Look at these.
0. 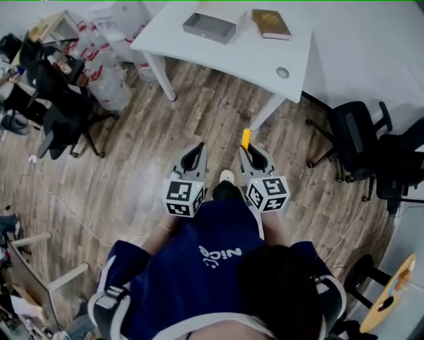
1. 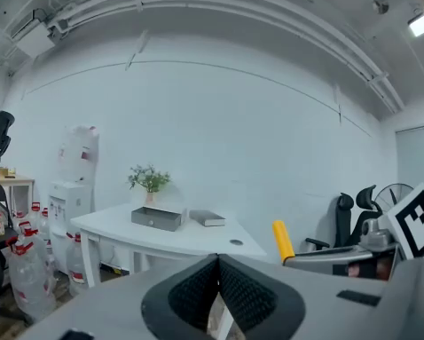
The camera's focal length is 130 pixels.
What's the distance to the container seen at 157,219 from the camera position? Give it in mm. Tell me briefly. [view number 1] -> Around 604 millimetres.
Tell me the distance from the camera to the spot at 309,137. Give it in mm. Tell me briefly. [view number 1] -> It's about 1201 millimetres away.
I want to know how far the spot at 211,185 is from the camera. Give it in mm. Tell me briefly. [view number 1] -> Estimated at 1099 millimetres.
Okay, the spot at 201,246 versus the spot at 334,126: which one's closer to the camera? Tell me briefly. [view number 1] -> The spot at 201,246 sits closer.
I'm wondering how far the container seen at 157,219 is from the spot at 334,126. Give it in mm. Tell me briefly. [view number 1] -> Roughly 2001 millimetres.
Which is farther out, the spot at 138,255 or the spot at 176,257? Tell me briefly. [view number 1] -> That's the spot at 138,255.
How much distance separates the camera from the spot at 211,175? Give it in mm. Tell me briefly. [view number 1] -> It's roughly 1107 millimetres from the lens.
